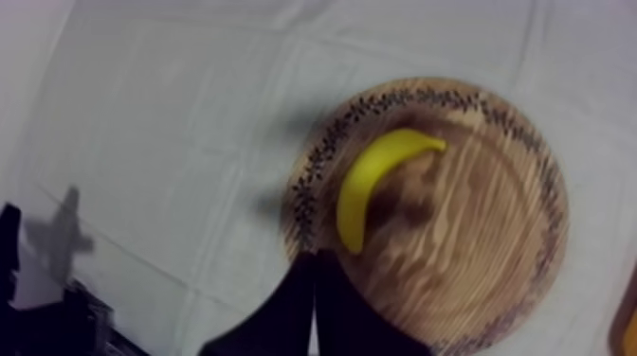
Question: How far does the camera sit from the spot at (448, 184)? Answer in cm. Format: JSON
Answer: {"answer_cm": 37.1}

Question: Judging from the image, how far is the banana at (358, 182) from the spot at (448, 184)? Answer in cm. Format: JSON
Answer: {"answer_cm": 9.8}

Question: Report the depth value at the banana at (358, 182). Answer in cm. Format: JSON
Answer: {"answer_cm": 35.5}

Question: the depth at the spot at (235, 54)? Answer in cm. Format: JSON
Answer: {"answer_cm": 43.6}

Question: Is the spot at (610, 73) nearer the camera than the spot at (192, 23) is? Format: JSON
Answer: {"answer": true}

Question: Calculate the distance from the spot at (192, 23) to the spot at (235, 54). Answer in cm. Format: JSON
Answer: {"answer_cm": 9.5}

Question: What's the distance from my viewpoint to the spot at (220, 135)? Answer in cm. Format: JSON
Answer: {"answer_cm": 43.0}

